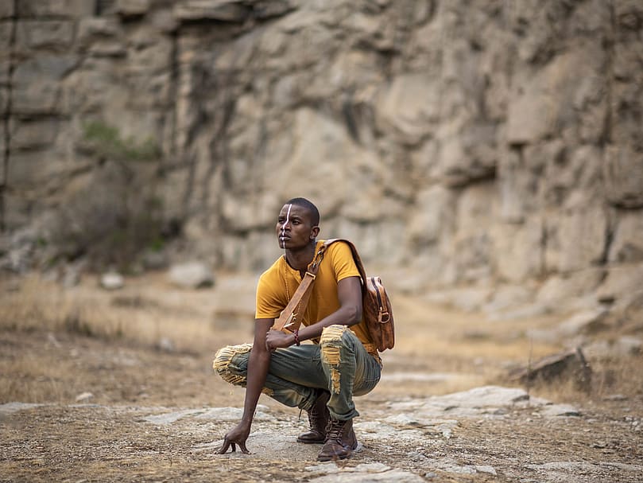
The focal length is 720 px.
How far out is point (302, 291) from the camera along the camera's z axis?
3927 millimetres

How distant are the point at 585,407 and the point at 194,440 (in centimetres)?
356

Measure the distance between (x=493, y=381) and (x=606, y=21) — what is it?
33.9 ft

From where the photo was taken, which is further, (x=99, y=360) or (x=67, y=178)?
(x=67, y=178)

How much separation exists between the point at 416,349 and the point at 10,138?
1827cm

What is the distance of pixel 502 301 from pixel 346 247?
12.6 metres

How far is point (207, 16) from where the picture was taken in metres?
23.5

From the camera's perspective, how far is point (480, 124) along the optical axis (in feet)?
60.2

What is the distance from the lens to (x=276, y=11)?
74.8 feet

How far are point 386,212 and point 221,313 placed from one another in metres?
7.92

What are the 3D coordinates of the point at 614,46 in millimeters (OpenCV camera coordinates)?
(6037, -4008, 14651)

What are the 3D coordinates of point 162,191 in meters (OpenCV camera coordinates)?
(-5.44, -1.71, 24.67)

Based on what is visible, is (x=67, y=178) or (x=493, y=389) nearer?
(x=493, y=389)

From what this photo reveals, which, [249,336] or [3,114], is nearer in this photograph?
[249,336]

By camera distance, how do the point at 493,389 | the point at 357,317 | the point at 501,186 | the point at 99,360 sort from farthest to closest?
the point at 501,186, the point at 99,360, the point at 493,389, the point at 357,317

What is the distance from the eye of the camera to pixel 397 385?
8.25 meters

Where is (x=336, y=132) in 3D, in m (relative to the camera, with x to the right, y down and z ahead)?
(0.45, -3.26, 21.46)

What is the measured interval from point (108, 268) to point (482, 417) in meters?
19.2

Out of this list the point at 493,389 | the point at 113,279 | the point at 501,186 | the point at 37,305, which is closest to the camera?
the point at 493,389

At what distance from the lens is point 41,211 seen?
24659 mm

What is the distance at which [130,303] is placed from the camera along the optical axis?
1662 cm

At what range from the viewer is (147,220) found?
78.4ft

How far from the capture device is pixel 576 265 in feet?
50.3
